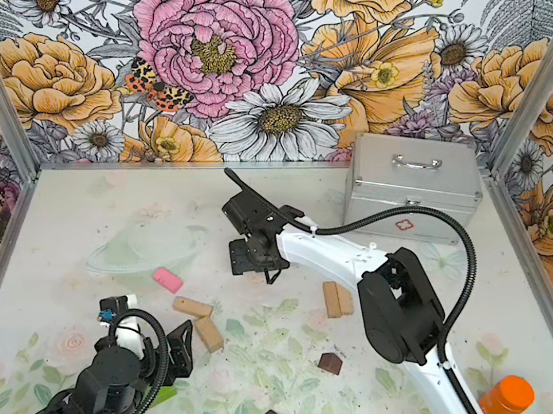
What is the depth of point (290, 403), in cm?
86.6
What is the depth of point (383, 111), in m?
1.153
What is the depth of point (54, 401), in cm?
60.0
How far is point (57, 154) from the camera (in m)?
1.256
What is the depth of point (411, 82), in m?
1.095
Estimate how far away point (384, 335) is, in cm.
62.8
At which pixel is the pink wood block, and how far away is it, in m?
(171, 281), 1.014 m
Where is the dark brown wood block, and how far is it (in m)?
(329, 362), 0.898 m
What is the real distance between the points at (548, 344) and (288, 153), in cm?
69.7
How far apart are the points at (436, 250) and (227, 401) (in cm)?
55.7
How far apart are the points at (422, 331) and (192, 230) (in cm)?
60.7
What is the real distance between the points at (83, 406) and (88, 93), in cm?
75.1
